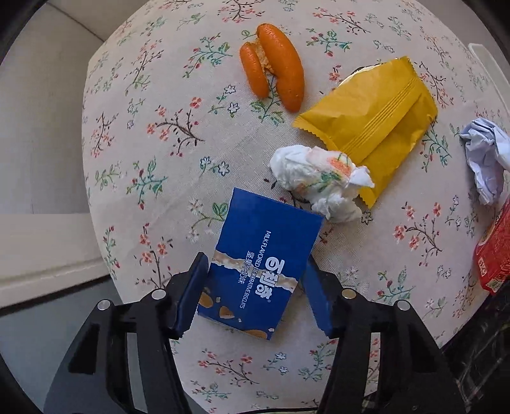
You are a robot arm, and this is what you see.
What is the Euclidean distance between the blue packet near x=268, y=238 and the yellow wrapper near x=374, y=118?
10.3cm
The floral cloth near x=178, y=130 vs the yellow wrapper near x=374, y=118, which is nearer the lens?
the yellow wrapper
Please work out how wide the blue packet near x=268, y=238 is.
5.2cm
